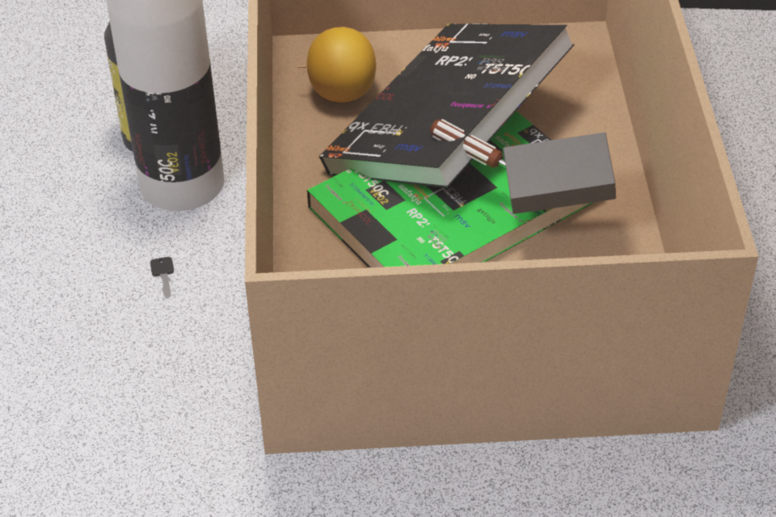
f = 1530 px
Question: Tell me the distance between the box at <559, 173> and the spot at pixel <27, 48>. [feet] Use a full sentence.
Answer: The straight-line distance between the box at <559, 173> and the spot at pixel <27, 48> is 2.2 feet.

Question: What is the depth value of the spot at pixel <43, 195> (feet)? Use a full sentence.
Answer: The camera sees the spot at pixel <43, 195> at a depth of 5.2 feet.

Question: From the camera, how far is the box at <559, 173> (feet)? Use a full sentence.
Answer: The z-distance from the camera to the box at <559, 173> is 4.7 feet.

